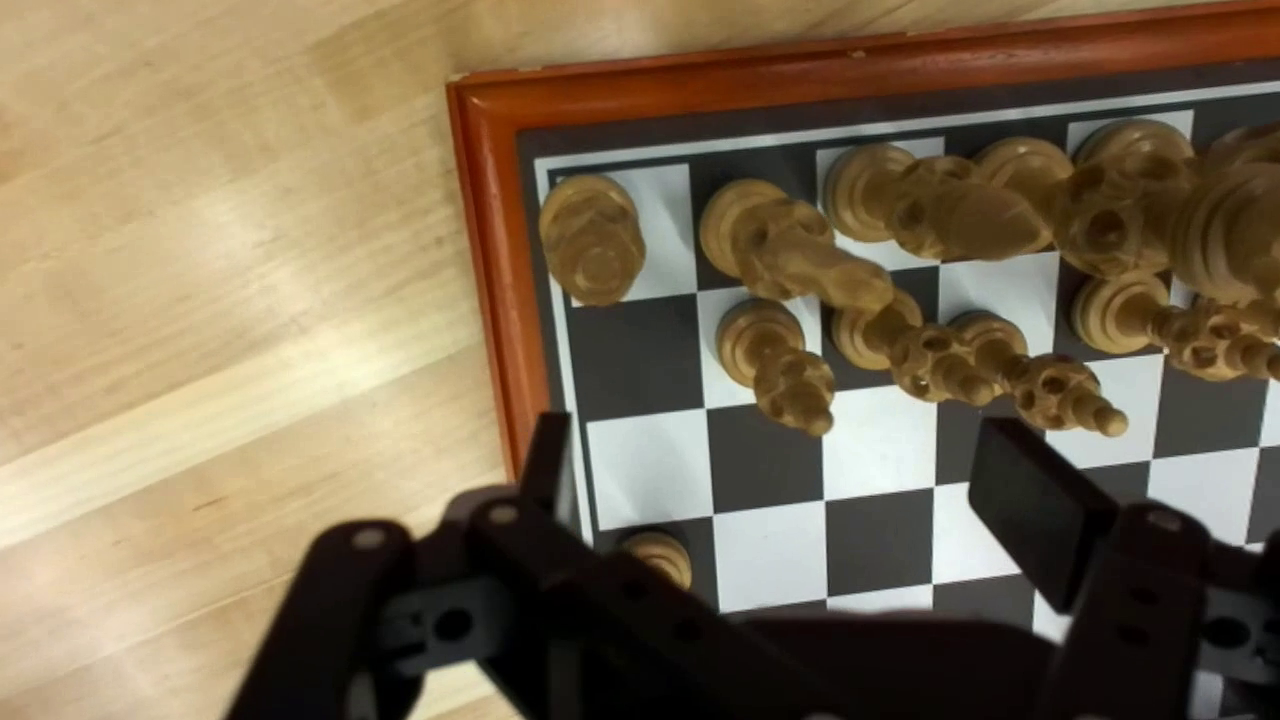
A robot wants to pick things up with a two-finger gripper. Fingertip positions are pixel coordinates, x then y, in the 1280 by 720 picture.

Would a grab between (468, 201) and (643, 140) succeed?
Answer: No

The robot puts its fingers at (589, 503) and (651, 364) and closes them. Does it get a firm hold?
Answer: No

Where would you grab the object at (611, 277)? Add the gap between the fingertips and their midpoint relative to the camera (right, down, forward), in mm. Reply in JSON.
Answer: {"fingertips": [[559, 169], [632, 315]], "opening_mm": 40, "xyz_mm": [-11, -29, 183]}

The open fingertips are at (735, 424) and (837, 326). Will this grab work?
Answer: Yes

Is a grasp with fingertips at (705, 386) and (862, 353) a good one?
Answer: Yes

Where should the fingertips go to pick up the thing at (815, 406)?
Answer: [[714, 396], [857, 358]]

